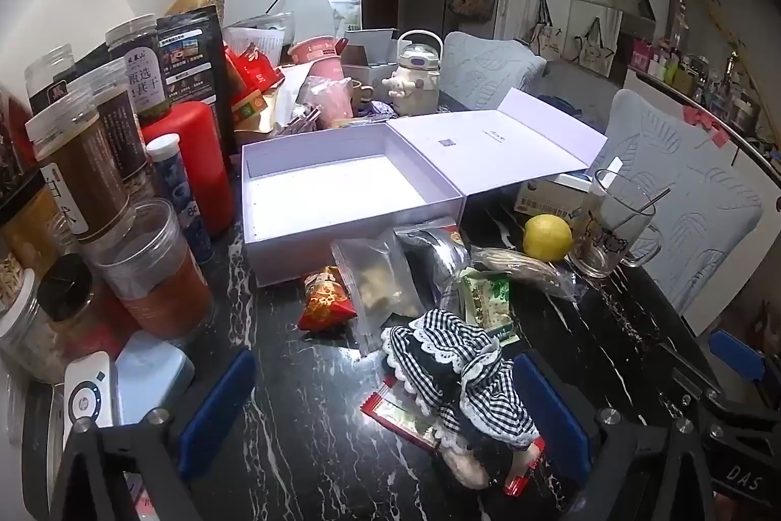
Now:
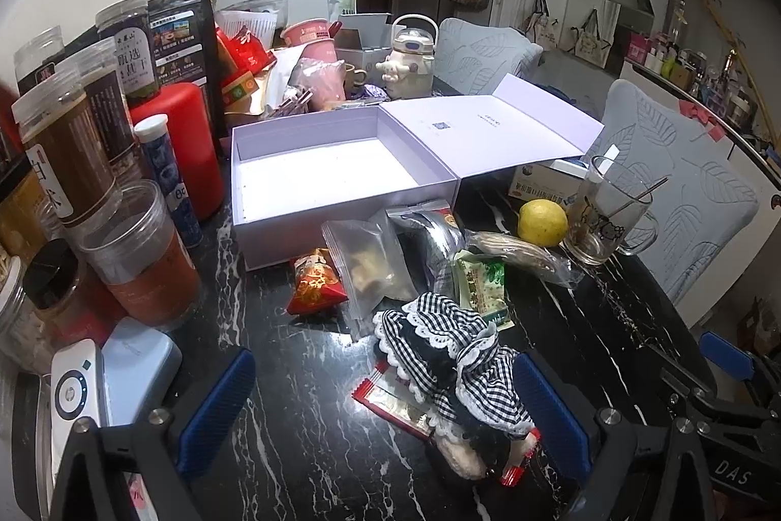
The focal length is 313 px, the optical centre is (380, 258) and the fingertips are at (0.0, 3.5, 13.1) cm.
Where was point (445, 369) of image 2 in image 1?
[450, 383]
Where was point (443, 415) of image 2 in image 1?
[448, 427]
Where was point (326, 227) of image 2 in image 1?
[335, 245]
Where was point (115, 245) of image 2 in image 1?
[129, 263]
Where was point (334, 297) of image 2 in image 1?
[344, 314]
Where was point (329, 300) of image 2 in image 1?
[339, 316]
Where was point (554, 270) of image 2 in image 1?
[559, 284]
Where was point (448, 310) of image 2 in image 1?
[453, 326]
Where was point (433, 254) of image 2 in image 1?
[440, 271]
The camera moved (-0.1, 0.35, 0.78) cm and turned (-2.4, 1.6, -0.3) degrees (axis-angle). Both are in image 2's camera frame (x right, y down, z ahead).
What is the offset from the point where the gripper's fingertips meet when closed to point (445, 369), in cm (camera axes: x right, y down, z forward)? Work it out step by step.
In image 1: (450, 383)
Lens distortion: small
Corrected for the turn = (450, 383) rotated by (2.4, -1.6, 0.3) degrees = (439, 368)
Shift in x = 439 − 445 = -6 px, too small to triangulate
Depth ≈ 17.6 cm
Right of the camera ≈ 3.9 cm
Down from the camera ≈ 6.6 cm
Offset = (right, down, depth) − fingertips = (3.9, 6.6, 17.6) − (0.0, 3.5, 13.1) = (3.9, 3.1, 4.5) cm
Between the fingers? no
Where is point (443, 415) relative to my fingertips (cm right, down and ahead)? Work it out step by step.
In image 1: (448, 427)
Lens distortion: too large to triangulate
Depth ≈ 16.8 cm
Right of the camera ≈ 3.8 cm
Down from the camera ≈ 9.4 cm
Offset = (right, down, depth) − fingertips = (3.8, 9.4, 16.8) − (0.0, 3.5, 13.1) = (3.8, 5.9, 3.7) cm
Between the fingers? no
